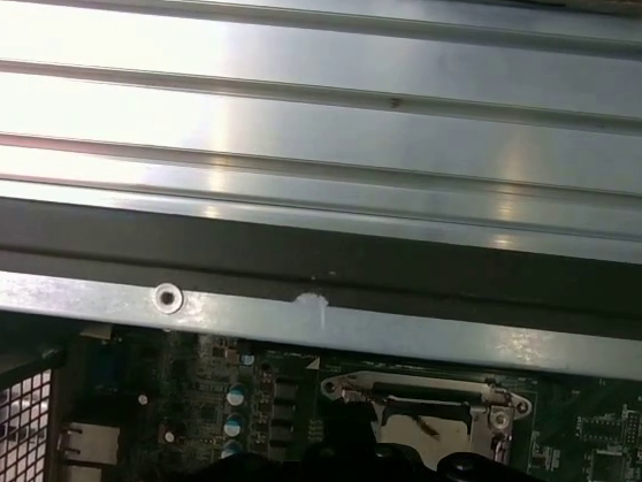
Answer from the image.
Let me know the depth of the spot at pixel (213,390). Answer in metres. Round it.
0.23 metres
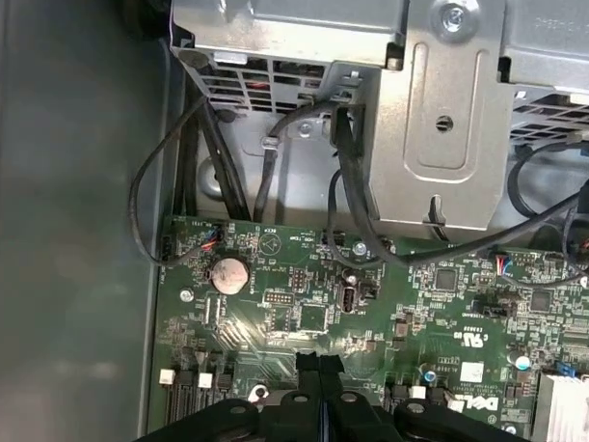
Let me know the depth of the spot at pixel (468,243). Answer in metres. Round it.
0.21 metres
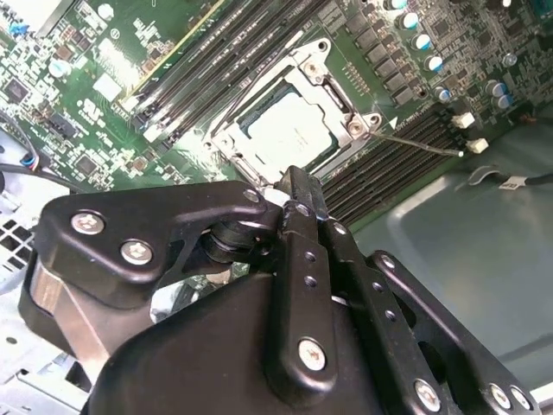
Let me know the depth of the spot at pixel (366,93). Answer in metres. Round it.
0.22 metres
